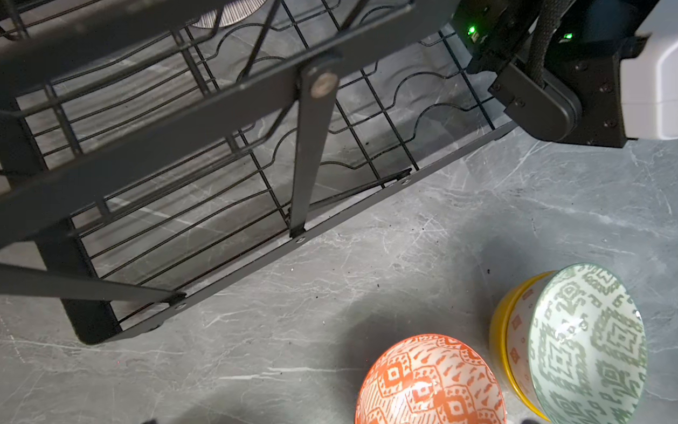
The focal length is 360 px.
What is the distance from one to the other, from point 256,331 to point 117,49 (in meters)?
0.276

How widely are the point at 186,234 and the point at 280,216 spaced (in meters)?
0.082

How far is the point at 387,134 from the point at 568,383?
10.23 inches

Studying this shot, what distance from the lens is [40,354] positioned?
0.932ft

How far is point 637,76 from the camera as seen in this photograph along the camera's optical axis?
19.4 cm

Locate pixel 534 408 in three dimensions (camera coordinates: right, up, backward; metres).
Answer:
(0.149, -0.140, -0.267)

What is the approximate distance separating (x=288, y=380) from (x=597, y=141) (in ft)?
0.924

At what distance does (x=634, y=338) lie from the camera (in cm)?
28.1

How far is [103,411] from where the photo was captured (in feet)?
0.923

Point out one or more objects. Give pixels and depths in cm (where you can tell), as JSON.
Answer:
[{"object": "black wire dish rack", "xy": [149, 103]}, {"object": "yellow bowl", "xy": [500, 332], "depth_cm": 28.1}]

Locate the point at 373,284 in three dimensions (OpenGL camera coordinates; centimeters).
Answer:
(3.1, -6.3, -33.0)

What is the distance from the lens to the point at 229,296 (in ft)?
1.023

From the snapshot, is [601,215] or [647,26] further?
[601,215]

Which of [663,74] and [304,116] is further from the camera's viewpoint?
[663,74]

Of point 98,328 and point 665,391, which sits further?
point 665,391

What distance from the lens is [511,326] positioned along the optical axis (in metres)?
0.269

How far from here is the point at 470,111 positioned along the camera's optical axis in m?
0.379

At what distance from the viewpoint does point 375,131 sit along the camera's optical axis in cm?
36.0
